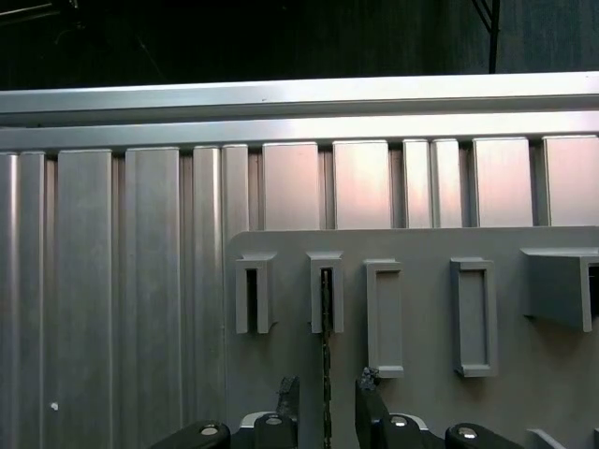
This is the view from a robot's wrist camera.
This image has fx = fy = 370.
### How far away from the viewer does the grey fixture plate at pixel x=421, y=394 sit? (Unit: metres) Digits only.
0.197

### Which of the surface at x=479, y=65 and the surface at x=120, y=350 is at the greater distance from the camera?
surface at x=479, y=65

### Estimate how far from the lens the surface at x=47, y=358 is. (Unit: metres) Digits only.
0.207

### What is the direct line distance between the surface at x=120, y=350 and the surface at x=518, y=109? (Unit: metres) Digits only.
0.264

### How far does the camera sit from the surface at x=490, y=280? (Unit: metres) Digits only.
0.188

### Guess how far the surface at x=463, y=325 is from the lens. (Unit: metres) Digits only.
0.189

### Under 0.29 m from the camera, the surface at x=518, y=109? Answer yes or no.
yes

